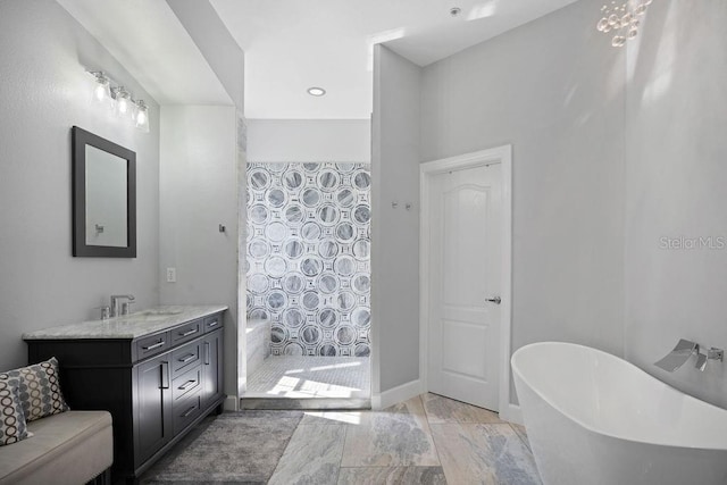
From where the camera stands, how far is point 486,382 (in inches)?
136

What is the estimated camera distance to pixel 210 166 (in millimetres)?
3484

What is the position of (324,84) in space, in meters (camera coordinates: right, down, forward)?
(-0.40, -1.62, 4.30)

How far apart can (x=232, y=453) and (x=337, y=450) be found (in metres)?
0.66

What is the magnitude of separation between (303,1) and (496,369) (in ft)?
10.2

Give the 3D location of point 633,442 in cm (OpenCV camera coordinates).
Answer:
(94, 70, 146)

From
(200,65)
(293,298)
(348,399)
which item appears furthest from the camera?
(293,298)

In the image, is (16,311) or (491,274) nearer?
(16,311)

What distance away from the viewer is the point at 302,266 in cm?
525

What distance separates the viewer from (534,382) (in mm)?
2459

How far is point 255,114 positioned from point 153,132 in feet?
6.32

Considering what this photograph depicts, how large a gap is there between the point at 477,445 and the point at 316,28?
128 inches

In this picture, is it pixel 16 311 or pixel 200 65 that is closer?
pixel 16 311

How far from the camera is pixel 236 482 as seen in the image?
7.57 ft

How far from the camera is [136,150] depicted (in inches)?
123

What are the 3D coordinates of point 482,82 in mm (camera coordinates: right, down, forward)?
(983, -1326, 3477)

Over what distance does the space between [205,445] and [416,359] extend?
6.09 feet

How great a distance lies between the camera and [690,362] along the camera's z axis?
2029 millimetres

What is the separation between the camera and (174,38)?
2.51m

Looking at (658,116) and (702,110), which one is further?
(658,116)

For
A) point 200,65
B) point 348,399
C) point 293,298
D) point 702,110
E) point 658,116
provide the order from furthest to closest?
point 293,298 > point 348,399 > point 200,65 > point 658,116 > point 702,110

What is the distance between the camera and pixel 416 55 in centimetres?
370

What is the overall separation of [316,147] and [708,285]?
425 centimetres
